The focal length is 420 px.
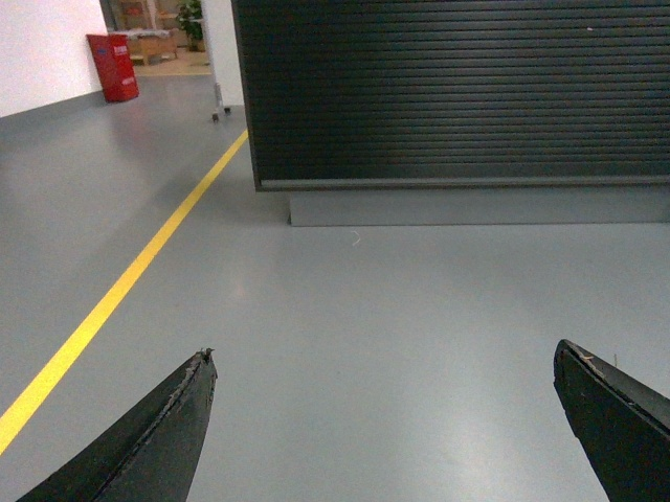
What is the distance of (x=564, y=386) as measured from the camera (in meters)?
0.097

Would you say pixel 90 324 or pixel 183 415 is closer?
pixel 183 415

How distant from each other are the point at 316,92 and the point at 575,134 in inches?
29.17

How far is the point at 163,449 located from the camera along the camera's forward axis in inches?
3.05

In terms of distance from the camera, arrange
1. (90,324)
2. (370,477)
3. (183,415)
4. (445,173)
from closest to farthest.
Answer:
(183,415) < (370,477) < (90,324) < (445,173)

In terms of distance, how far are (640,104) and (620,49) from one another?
0.536 feet

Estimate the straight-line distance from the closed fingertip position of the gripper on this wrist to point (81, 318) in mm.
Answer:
1149

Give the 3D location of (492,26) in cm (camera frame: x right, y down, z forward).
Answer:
(38.3, -60.7, 107.8)

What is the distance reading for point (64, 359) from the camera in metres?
0.917

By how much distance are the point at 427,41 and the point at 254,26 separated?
45.2cm

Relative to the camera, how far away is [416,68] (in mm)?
1114

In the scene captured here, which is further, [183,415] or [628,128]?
[628,128]

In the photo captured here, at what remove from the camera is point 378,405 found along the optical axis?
0.773 meters

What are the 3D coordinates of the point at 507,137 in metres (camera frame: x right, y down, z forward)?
(0.466, -0.354, 1.197)

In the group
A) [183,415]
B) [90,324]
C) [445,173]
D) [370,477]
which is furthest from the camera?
[445,173]

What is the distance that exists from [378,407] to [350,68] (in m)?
0.864

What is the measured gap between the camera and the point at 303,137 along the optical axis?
3.997 feet

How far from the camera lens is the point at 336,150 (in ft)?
4.025

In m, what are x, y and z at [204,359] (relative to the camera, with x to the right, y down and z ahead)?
(-0.033, 0.023, 0.099)

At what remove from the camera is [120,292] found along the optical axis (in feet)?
3.660

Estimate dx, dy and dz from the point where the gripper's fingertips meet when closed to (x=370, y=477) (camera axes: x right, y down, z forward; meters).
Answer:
(0.033, 0.318, 0.559)

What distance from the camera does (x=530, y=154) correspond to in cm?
122.2

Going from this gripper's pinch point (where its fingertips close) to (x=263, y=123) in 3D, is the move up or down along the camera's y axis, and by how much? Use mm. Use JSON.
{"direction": "up", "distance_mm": 417}

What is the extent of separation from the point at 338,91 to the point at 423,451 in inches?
36.25

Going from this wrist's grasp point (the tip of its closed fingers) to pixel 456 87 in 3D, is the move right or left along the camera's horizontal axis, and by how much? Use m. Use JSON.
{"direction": "right", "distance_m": 0.297}

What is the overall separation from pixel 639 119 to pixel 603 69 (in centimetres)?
18.0

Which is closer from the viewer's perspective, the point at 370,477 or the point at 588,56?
the point at 370,477
